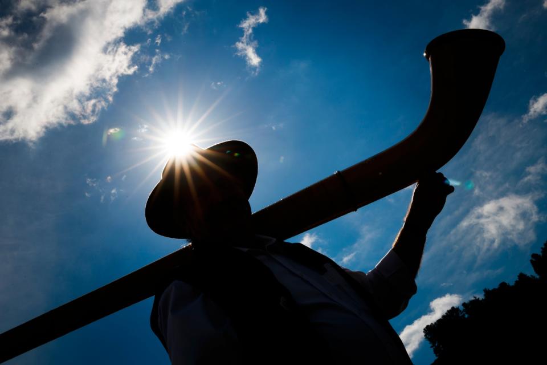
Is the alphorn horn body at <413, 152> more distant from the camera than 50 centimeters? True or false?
True
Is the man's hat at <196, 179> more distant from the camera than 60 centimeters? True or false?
True
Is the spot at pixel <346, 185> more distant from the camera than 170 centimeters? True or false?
False
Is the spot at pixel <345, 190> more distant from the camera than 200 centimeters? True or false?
False
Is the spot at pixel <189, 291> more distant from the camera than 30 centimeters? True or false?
True
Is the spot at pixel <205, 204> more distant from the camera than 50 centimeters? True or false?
True
